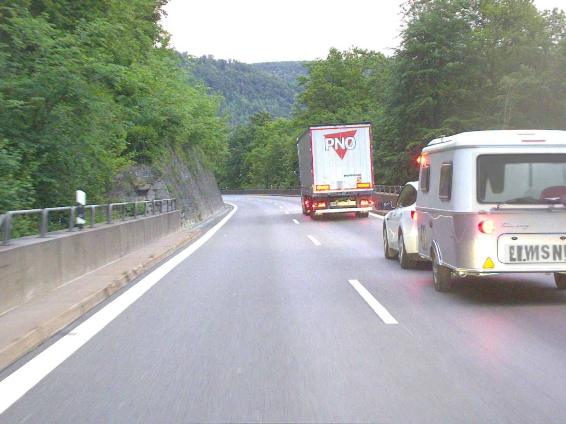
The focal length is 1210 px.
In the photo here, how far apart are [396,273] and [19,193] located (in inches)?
534

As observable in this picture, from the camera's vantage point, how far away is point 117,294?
17.1 m

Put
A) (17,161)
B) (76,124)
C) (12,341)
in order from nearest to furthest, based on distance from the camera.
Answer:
(12,341) → (17,161) → (76,124)

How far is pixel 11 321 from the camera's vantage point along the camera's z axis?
42.3 ft

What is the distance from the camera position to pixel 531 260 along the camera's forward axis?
14.3m

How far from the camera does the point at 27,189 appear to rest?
31254 mm

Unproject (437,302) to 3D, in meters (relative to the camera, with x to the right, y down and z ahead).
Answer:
(2.04, 1.19, 15.99)

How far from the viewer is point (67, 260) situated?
17.2m

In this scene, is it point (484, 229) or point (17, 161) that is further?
point (17, 161)

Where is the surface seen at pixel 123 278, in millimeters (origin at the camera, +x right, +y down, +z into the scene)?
(-2493, 1028, 18939)

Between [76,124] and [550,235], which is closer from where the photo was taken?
[550,235]

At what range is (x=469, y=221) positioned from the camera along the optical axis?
584 inches

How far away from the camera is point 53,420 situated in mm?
8022

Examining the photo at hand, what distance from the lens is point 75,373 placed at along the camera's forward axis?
10.0m

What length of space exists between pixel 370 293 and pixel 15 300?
5.65m

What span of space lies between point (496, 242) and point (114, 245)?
31.5 ft

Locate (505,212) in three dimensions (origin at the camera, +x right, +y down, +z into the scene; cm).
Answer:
(262, 1, 1429)

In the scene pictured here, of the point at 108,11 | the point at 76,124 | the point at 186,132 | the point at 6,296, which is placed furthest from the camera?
the point at 186,132

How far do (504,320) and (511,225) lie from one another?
1187 mm

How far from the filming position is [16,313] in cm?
1346

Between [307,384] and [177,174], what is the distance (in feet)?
137

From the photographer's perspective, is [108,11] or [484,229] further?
[108,11]

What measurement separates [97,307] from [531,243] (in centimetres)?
533
